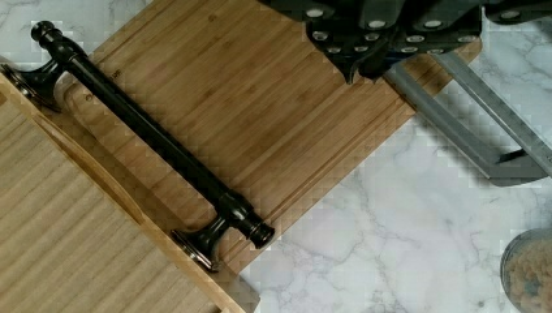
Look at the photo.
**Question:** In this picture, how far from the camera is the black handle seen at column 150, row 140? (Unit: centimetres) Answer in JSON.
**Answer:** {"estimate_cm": 38.6}

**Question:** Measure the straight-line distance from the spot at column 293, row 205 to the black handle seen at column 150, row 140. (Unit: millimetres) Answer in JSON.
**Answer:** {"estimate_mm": 163}

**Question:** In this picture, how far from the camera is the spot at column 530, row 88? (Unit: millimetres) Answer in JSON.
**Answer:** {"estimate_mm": 459}

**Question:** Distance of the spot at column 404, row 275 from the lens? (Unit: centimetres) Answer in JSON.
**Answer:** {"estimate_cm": 43.5}

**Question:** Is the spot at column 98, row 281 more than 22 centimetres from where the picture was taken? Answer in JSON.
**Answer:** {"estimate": true}

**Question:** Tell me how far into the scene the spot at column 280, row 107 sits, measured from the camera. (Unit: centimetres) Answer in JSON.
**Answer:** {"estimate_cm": 45.3}

